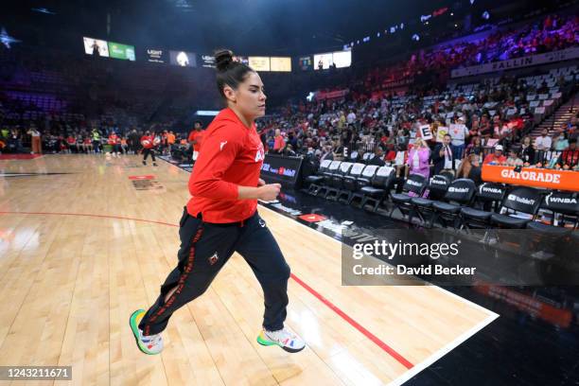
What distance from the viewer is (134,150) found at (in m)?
20.2

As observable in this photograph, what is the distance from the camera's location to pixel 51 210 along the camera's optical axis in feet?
18.9

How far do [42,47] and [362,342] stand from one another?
28.5 metres

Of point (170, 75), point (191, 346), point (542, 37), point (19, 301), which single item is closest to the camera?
point (191, 346)

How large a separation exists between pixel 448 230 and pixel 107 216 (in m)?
5.53

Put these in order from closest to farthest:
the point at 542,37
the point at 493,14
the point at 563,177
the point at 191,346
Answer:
the point at 191,346
the point at 563,177
the point at 542,37
the point at 493,14

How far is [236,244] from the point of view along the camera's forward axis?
172 centimetres

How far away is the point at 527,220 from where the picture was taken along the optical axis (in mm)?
3639

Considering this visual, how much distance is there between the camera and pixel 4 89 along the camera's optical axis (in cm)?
2022

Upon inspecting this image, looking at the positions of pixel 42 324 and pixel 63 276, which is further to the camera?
pixel 63 276

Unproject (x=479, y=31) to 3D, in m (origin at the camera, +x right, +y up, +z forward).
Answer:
(11.78, 10.02, 19.78)

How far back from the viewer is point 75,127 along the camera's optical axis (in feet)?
70.4

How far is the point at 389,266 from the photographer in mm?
3480

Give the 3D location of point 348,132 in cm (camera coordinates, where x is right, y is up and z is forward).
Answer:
(248, 252, 1334)

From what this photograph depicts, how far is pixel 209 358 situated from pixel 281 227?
3.02 metres

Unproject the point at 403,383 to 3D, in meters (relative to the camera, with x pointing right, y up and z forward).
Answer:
(0.65, -1.09, 1.82)

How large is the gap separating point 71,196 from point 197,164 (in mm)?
7180

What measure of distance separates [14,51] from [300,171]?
23869 mm

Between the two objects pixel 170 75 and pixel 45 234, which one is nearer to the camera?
pixel 45 234

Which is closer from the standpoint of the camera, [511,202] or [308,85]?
[511,202]

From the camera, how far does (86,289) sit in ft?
9.57

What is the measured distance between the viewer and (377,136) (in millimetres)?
12406

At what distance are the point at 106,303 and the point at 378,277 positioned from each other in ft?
8.19
